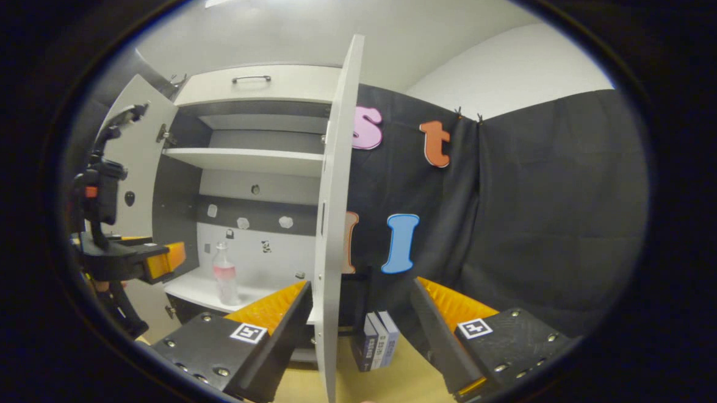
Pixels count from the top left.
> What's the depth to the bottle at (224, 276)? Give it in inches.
14.5
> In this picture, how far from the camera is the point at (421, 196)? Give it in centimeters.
88.9
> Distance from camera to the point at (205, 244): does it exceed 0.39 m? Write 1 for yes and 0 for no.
1
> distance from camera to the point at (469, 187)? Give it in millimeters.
924
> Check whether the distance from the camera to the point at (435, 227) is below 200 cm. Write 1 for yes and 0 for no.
1
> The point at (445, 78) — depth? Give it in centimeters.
141.7
